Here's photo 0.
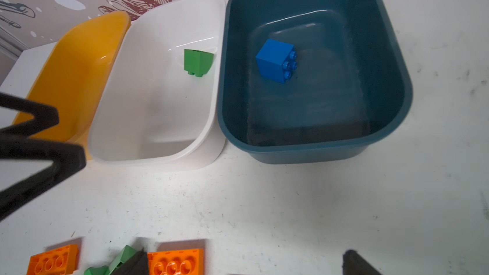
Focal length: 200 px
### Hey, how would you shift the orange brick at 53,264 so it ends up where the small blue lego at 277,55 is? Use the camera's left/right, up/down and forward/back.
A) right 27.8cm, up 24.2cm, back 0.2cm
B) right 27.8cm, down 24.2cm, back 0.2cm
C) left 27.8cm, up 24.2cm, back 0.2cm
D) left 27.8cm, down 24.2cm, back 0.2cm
A)

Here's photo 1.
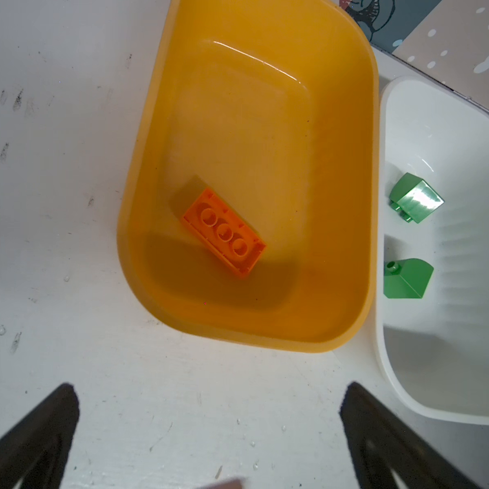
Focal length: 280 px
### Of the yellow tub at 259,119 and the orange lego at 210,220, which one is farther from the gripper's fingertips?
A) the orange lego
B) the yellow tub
B)

